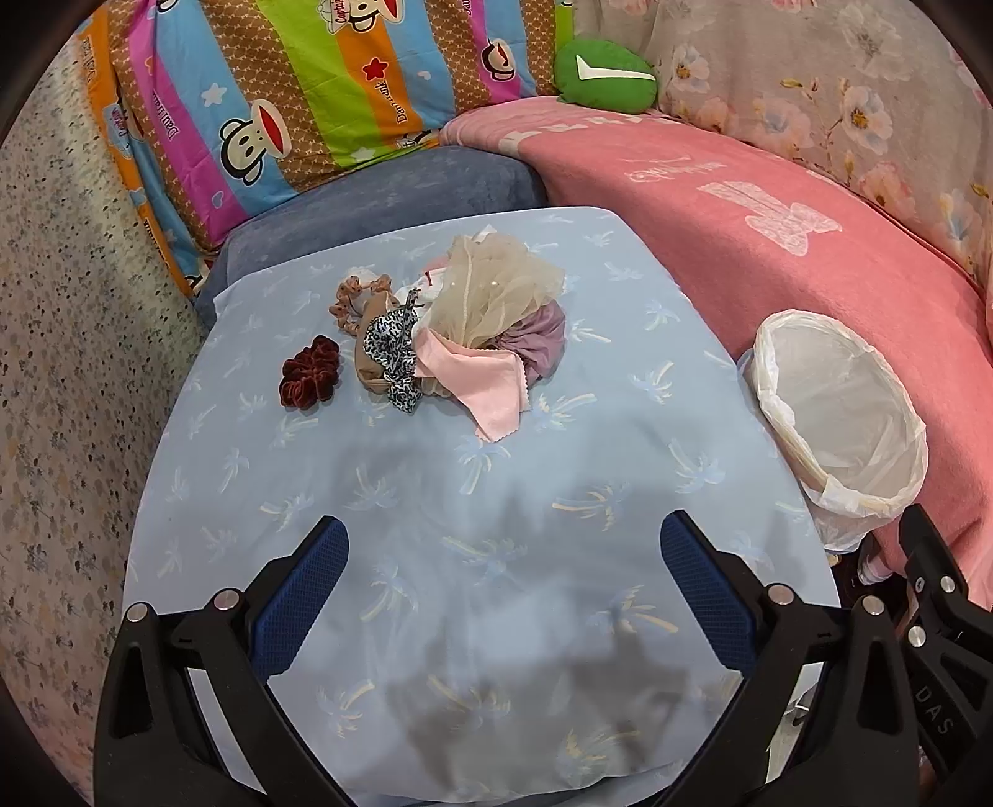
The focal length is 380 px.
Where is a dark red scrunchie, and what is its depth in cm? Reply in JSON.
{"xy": [312, 380], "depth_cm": 33.0}
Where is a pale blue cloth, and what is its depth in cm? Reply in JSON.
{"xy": [435, 497], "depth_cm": 27.4}
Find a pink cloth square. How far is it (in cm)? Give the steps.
Position in the image: (481, 385)
Edges: (415, 372), (527, 404)
Size in the image = √((527 - 415)² + (404 - 372)²) = 116 px
Real size ≈ 9.4 cm
Distance = focal length × real size / size in the image = 380 × 9.4 / 116 = 30.8 cm
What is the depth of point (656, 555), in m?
0.231
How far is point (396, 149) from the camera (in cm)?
88.5
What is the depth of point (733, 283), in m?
0.450
